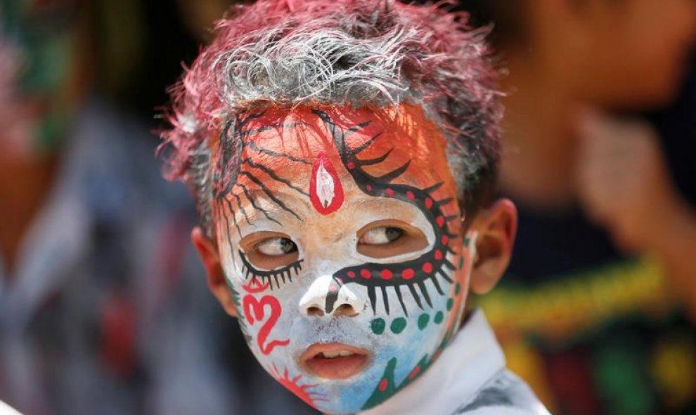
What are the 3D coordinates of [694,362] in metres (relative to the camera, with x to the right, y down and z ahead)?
(1.21, 0.54, 7.75)

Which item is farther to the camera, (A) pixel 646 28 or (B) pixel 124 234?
(B) pixel 124 234

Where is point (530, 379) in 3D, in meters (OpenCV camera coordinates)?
(0.63, 0.60, 7.73)

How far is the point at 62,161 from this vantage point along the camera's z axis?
9.14 metres

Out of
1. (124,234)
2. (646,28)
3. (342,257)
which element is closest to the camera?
(342,257)

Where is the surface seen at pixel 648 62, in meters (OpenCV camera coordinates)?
(1.04, -0.50, 7.73)

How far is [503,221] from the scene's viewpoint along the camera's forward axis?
159 inches

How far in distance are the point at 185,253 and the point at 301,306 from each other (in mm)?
5317

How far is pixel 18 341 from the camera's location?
30.8 feet

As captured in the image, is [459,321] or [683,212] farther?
[683,212]

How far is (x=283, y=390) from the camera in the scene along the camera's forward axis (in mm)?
8492

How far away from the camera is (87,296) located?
30.2ft

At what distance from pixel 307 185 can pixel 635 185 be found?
4.25 metres

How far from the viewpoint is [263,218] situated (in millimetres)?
3566

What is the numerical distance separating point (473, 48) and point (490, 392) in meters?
0.68

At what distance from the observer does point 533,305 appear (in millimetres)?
7758

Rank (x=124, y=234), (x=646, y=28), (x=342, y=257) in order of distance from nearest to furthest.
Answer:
(x=342, y=257) → (x=646, y=28) → (x=124, y=234)

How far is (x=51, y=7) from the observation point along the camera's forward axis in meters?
8.91

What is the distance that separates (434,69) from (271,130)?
1.09 ft

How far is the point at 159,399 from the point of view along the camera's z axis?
8.98 meters

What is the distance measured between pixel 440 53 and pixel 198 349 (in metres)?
5.10

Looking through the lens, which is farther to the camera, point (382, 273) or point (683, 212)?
point (683, 212)

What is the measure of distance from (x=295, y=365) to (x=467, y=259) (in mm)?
411
